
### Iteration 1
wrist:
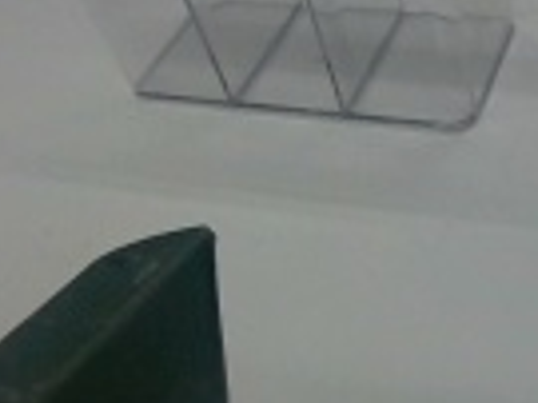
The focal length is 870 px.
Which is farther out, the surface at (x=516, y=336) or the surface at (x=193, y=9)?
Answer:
The surface at (x=193, y=9).
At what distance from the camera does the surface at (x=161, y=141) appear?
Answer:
303 mm.
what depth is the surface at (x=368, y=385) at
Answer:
214 mm.
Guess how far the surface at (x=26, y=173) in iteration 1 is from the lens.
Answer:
310 mm.
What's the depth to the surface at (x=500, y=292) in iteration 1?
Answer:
220 mm.

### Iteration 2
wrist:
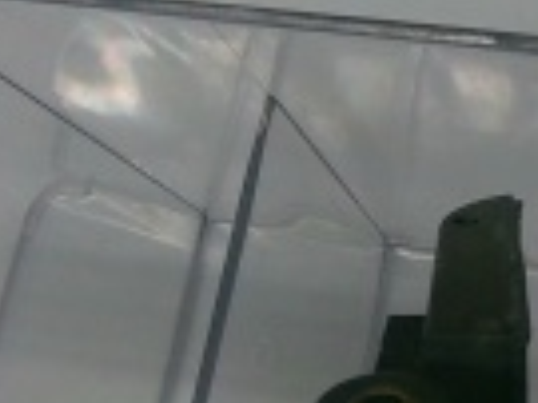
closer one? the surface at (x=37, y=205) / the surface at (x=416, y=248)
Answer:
The surface at (x=416, y=248).
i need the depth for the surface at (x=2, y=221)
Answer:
217 mm.
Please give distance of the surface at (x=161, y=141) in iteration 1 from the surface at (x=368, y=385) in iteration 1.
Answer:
124 mm.

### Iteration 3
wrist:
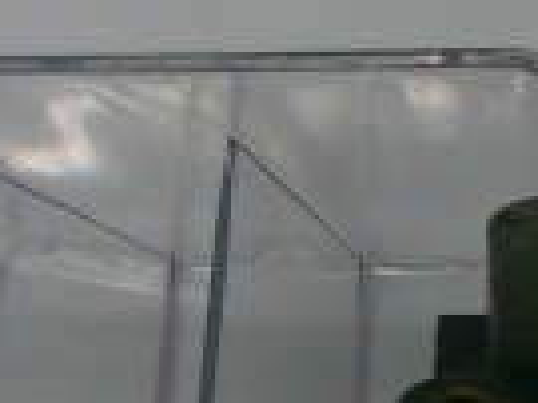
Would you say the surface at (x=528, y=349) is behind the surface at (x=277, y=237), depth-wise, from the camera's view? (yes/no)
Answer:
No.
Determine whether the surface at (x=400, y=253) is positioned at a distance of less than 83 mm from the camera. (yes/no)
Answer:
No.
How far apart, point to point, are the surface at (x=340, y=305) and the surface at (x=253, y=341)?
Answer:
21 mm.
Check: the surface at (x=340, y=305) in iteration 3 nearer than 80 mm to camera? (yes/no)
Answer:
No.
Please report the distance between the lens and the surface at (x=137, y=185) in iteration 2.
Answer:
208 mm.

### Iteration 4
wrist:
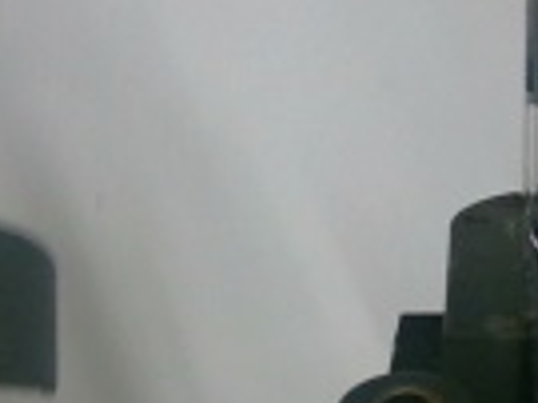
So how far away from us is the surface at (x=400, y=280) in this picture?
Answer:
271 mm.
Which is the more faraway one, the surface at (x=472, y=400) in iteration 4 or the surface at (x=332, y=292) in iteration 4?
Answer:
The surface at (x=332, y=292) in iteration 4.
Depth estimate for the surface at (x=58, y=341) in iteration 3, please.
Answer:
214 mm.
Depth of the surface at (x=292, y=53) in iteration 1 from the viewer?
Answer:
269 mm.
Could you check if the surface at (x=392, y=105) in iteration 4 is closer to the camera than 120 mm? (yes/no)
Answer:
No.
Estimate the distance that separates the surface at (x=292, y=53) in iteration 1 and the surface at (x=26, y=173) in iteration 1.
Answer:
100 mm.
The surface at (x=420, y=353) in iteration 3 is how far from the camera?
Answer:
179 mm.
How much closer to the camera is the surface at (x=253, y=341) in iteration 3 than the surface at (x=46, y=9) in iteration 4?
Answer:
140 mm.
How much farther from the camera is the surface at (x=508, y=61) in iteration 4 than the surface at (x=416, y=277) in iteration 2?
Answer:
125 mm.
